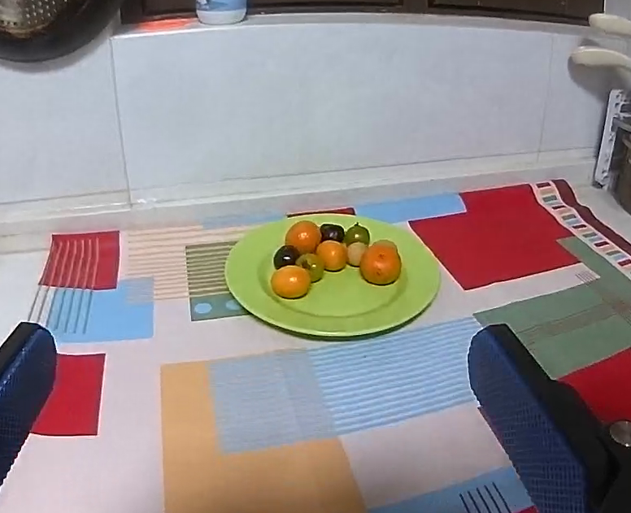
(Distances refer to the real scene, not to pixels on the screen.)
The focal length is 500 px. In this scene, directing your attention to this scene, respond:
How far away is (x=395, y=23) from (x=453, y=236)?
26.9 cm

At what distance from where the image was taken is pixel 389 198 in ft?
2.117

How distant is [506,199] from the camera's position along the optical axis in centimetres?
66.4

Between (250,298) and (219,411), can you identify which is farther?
(250,298)

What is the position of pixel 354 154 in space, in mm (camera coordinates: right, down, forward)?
(50, -128, 618)

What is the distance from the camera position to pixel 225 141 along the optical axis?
56.6cm

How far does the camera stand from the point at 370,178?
24.96 inches

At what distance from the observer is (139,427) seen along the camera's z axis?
347mm

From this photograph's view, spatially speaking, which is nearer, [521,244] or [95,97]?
[95,97]

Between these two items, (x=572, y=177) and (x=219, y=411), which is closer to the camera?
(x=219, y=411)

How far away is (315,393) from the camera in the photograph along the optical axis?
38.9 centimetres

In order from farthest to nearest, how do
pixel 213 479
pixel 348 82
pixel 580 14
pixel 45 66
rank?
pixel 580 14 > pixel 348 82 > pixel 45 66 > pixel 213 479

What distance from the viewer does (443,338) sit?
1.457 feet

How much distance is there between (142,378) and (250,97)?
1.087ft

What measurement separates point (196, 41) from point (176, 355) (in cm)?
32.9

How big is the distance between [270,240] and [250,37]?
228mm

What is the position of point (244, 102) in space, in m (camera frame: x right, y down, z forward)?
(-0.080, -0.176, 0.546)

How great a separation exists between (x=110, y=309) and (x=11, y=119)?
251 mm

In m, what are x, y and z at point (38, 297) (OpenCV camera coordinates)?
(-0.279, 0.049, 0.453)

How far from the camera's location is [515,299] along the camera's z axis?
49.2 cm

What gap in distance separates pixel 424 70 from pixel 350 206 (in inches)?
7.77

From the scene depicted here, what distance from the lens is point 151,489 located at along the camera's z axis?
11.86 inches

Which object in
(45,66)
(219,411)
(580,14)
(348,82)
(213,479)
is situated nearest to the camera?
(213,479)
